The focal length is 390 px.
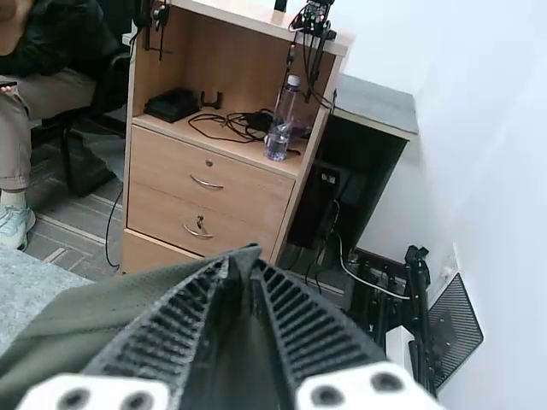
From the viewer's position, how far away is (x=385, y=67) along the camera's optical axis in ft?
4.364

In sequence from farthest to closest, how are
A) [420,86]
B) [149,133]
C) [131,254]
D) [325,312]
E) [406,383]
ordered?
[420,86], [131,254], [149,133], [325,312], [406,383]

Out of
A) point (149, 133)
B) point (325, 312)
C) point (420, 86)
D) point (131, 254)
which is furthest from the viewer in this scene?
point (420, 86)

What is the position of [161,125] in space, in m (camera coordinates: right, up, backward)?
(-0.268, 0.188, -0.978)

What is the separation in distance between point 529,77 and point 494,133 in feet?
0.529

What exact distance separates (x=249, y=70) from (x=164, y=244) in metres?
0.552

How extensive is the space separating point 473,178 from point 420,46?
18.81 inches

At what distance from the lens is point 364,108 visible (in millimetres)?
1139

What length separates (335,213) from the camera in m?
1.370

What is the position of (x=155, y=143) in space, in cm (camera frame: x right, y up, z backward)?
(-28.5, 14.2, -98.5)

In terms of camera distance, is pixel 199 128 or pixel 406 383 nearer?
pixel 406 383

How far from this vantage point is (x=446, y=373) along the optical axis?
917 millimetres

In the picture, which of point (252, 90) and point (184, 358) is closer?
point (184, 358)

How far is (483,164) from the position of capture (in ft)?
3.581

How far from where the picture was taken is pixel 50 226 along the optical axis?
1.364 meters

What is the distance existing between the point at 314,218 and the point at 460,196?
44.5 cm

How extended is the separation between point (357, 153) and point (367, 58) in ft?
1.137

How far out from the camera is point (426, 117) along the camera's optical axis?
133.6 cm

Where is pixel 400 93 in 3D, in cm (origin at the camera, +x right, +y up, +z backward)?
(46.2, 37.3, -136.2)

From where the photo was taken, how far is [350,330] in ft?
0.297

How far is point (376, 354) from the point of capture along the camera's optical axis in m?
0.085

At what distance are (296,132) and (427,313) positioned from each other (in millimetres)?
631

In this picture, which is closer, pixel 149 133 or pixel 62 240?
pixel 149 133
